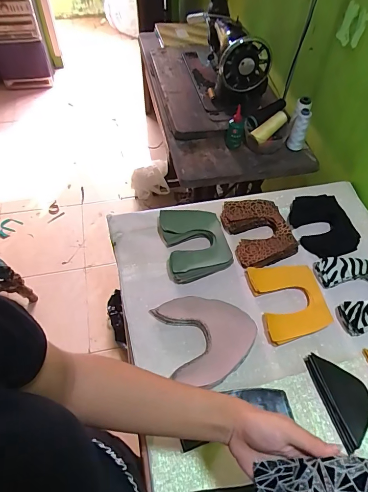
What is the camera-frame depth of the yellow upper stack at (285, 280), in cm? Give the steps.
Edge pixels: (253, 267), (280, 345)
Real span across the view ≈ 15.7 cm
Apparent span = √((280 − 253)² + (345 − 267)²) = 83 px
Focal length ≈ 350 px
Distance from the camera = focal length × real span ÷ apparent span = 350 × 15.7 ÷ 83 = 66.2 cm
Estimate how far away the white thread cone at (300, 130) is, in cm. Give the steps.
Edge pixels: (304, 108), (294, 151)
Real span across the view ≈ 11.9 cm
Apparent span = √((304 − 294)² + (151 − 108)²) = 44 px
Distance from the camera = focal length × real span ÷ apparent span = 350 × 11.9 ÷ 44 = 94.7 cm
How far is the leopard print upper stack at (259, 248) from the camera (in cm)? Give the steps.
Edge pixels: (243, 199), (271, 264)
Real span across the view ≈ 15.5 cm
Apparent span = √((271 − 243)² + (264 − 199)²) = 71 px
Distance from the camera = focal length × real span ÷ apparent span = 350 × 15.5 ÷ 71 = 76.4 cm
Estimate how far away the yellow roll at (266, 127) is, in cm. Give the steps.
Edge pixels: (254, 139), (287, 115)
Real span across the view ≈ 10.8 cm
Apparent span = √((287 − 254)² + (139 − 115)²) = 41 px
Distance from the camera = focal length × real span ÷ apparent span = 350 × 10.8 ÷ 41 = 92.2 cm
